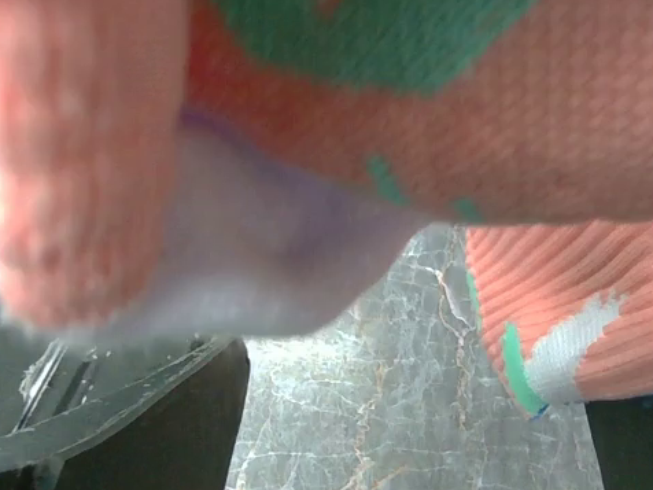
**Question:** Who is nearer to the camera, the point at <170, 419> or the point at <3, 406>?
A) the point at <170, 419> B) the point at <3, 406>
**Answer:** A) the point at <170, 419>

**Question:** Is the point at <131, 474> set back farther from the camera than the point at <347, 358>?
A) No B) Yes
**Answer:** A) No

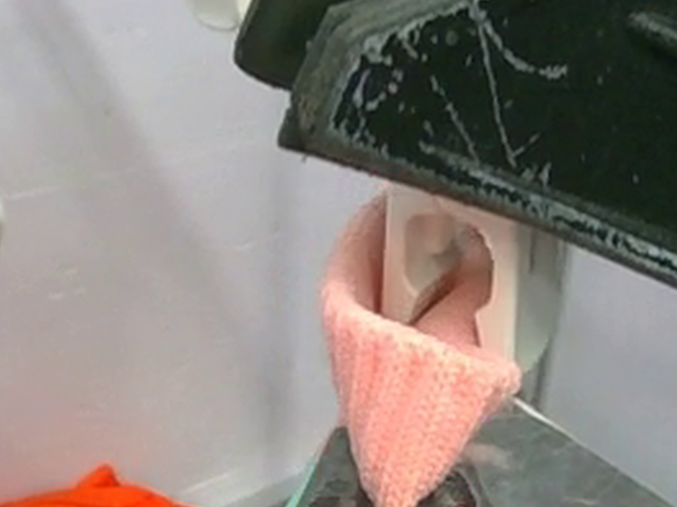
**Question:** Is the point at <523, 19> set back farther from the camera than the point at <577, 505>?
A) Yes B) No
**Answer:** B) No

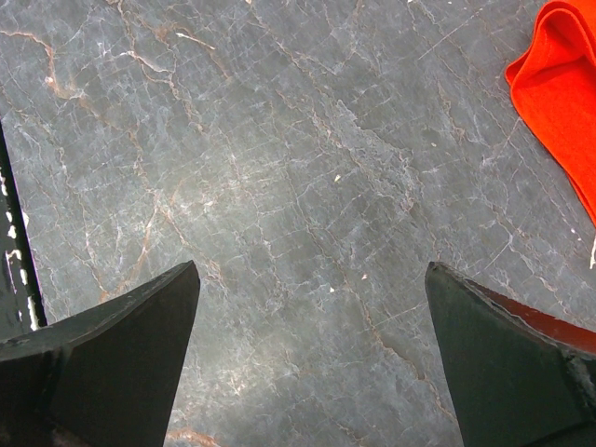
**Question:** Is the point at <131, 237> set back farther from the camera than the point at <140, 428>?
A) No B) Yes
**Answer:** B) Yes

